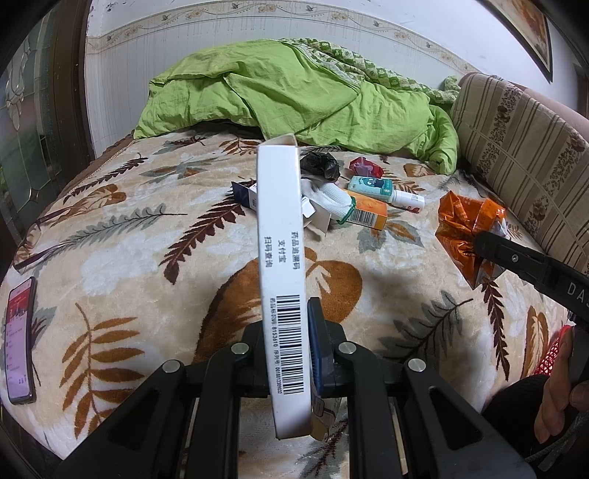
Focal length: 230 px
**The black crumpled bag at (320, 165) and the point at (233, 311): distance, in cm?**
19.4 centimeters

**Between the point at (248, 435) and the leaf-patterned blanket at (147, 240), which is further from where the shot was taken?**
the leaf-patterned blanket at (147, 240)

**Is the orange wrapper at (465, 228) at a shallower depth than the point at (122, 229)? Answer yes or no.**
yes

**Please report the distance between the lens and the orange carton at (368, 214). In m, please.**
0.299 meters

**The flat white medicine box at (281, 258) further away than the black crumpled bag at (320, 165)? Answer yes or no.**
no

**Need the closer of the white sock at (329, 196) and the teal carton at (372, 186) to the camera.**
the white sock

